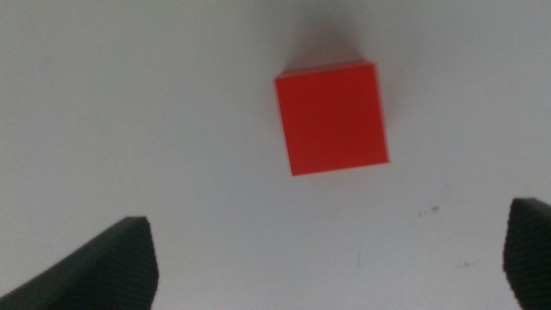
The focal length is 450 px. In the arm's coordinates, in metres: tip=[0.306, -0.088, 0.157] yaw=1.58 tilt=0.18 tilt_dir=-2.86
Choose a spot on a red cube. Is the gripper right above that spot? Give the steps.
Red cube: pixel (330, 108)
Where the gripper would land: (330, 149)
Gap right in the picture ≈ 0.001 m
Gap up in the picture ≈ 0.020 m
Picture right, in the arm's axes = (cos(yaw), sin(yaw)) = (cos(1.58), sin(1.58)) = (-0.009, 1.000)
Picture up, in the arm's axes = (-sin(yaw), cos(yaw)) = (-1.000, -0.009)
Move = gap right × picture right + gap up × picture up = 0.001 × (-0.009, 1.000) + 0.020 × (-1.000, -0.009) = (-0.020, 0.001) m
Goal = tip + move = (0.306, -0.088) + (-0.020, 0.001) = (0.286, -0.087) m
Distance to move = √((-0.020)² + 0.001²) = 0.02002 m
Lined up (within 0.02 m)? 0.02002 ≥ 0.02, so no
